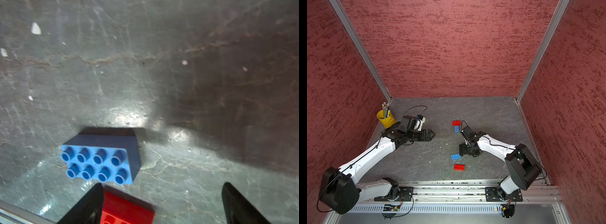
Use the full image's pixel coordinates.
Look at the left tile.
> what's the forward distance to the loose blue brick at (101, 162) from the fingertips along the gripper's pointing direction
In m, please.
0.021
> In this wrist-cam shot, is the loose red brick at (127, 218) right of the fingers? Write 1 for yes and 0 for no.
0
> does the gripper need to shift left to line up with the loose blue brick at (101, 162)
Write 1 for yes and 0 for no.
1
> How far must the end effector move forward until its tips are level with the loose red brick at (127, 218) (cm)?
1.9
